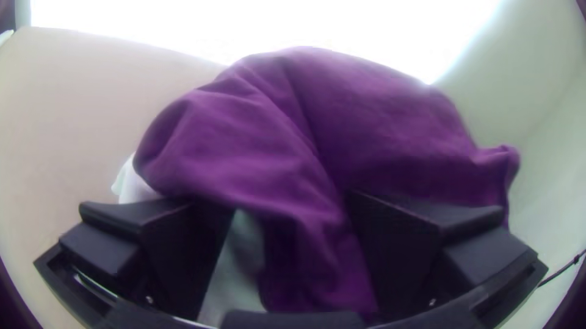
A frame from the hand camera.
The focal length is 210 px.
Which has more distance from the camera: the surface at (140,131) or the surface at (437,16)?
Between the surface at (437,16) and the surface at (140,131), the one lying at greater depth is the surface at (437,16).
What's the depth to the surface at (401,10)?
From where the picture was taken, the surface at (401,10) is about 40.5 cm away.
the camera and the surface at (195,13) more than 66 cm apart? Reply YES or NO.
NO.
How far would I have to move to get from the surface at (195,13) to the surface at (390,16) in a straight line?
The segment joining the surface at (195,13) and the surface at (390,16) has a length of 51.4 cm.
